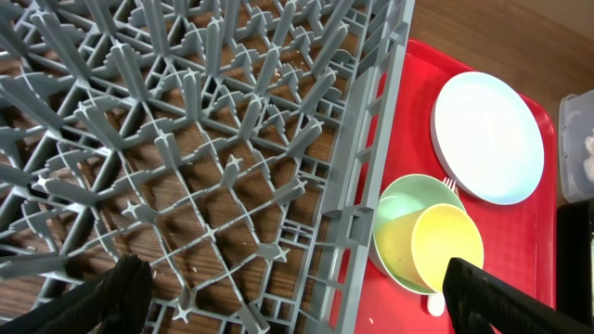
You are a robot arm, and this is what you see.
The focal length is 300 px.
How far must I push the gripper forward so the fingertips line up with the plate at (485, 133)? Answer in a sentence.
The fingertips would draw even with the plate at (485, 133) after a forward move of 32.4 cm.
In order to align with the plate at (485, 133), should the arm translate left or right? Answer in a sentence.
Relative to my fingers, the plate at (485, 133) is on my right.
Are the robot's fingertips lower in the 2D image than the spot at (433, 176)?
Yes.
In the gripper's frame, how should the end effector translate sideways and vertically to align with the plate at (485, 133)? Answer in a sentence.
The alignment correction needed for the plate at (485, 133) in the end effector's frame is 26.1 cm to the right and 6.7 cm down.
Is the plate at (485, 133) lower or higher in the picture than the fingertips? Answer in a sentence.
The plate at (485, 133) is higher in the picture.
